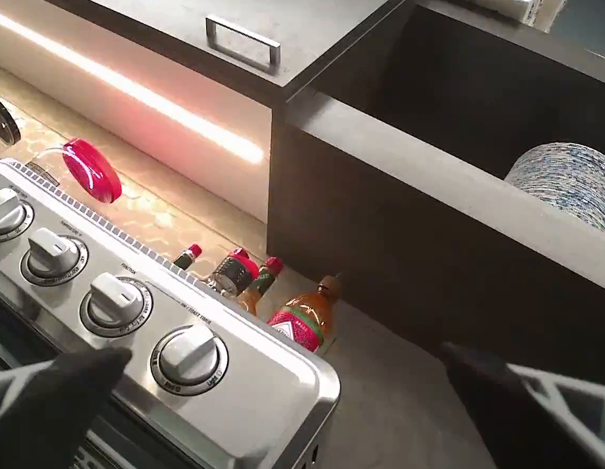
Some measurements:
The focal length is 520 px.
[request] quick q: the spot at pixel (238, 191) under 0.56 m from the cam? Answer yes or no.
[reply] no
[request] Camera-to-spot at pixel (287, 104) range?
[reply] 0.612 m
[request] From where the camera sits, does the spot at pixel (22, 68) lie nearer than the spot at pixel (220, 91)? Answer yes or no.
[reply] no
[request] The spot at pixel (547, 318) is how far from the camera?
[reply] 0.577 m
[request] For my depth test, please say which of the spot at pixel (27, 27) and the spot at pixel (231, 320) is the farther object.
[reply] the spot at pixel (27, 27)
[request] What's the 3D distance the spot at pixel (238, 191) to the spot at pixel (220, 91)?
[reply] 0.242 m
